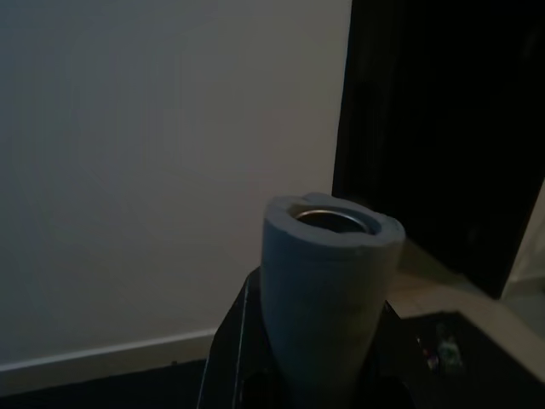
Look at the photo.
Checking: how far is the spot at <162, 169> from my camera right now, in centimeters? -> The spot at <162, 169> sits about 76.0 centimeters away.
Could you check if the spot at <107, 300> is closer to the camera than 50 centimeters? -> No.
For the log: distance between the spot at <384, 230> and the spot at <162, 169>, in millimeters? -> About 747 millimeters, straight-line.
